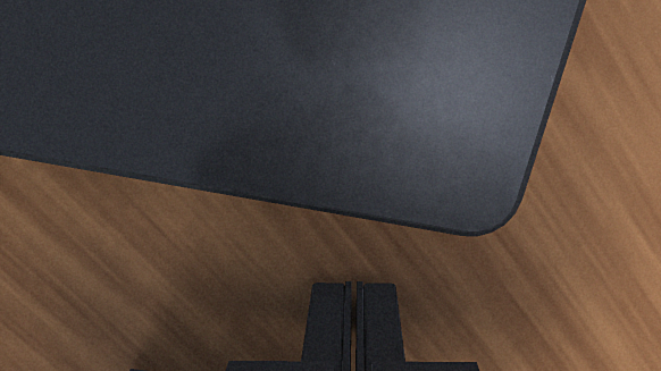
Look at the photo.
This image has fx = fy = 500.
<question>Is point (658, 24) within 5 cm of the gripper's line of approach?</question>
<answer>nope</answer>
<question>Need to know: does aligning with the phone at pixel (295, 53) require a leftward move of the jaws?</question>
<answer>yep</answer>
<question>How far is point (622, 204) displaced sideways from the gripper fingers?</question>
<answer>right 62 mm</answer>
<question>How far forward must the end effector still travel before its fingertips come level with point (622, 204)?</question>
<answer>5 mm</answer>
